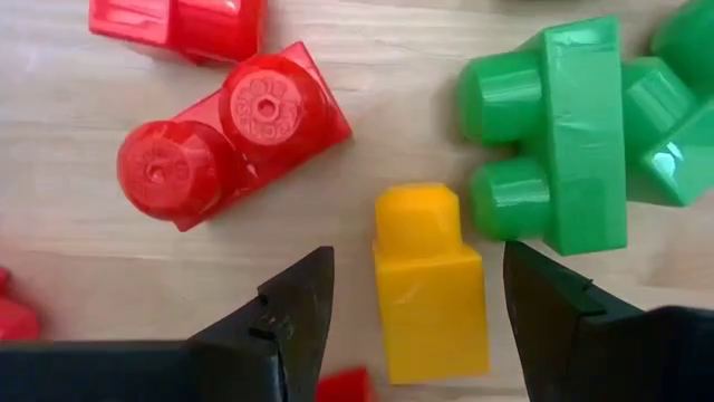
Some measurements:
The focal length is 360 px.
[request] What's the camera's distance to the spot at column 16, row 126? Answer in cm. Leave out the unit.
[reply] 12.7
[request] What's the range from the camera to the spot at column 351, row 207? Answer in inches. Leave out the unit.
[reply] 5.4
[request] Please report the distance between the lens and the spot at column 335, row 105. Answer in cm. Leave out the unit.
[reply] 11.5
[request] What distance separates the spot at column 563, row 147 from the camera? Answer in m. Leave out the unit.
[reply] 0.106
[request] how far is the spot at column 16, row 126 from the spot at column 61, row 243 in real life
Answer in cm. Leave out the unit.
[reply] 4.4
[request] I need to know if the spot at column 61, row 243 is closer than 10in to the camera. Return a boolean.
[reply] true
